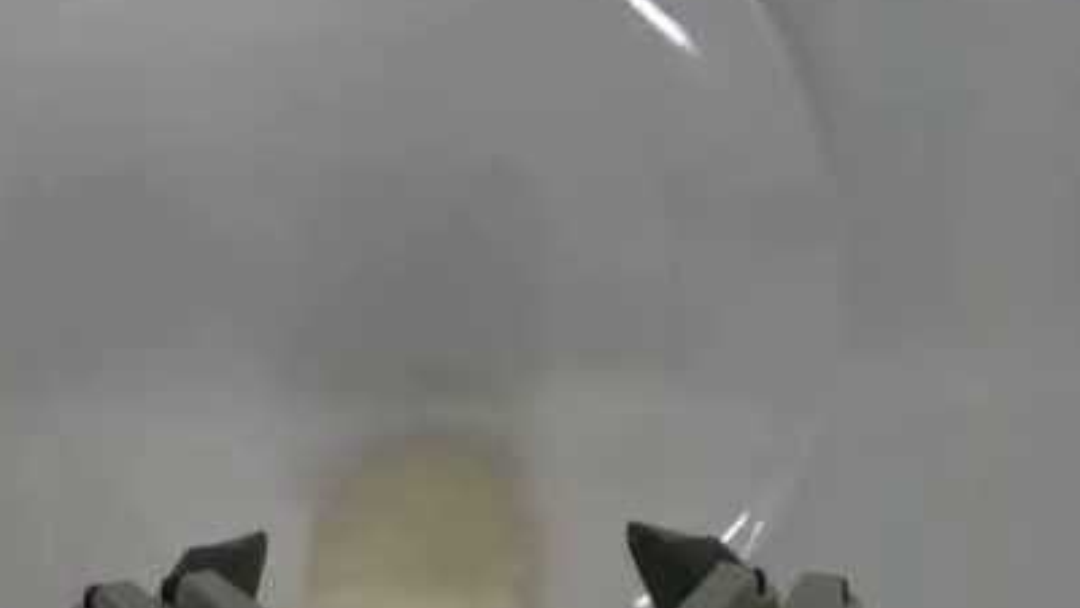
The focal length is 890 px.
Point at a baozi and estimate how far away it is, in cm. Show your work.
Location: (430, 528)
Edge pixels: (314, 529), (530, 529)
Apparent size = 530 - 314 = 216 px
Physical size ≈ 7.7 cm
Depth = focal length × physical size / apparent size = 890 × 7.7 / 216 = 31.7 cm
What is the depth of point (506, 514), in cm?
31.9
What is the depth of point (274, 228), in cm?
29.6
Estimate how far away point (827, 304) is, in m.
0.33
